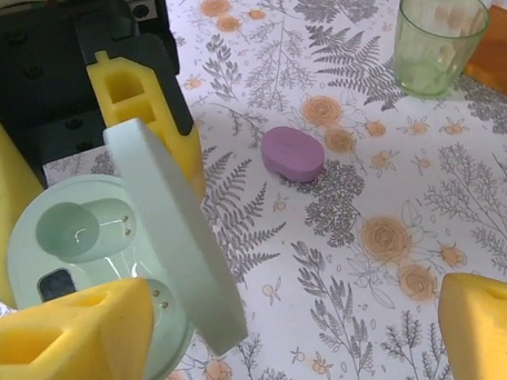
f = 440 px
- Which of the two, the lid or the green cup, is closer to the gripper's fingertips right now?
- the lid
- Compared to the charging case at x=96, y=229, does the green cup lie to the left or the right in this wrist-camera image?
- right
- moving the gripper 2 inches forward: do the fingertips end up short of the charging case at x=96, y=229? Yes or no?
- no
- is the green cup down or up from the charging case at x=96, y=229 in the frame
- up
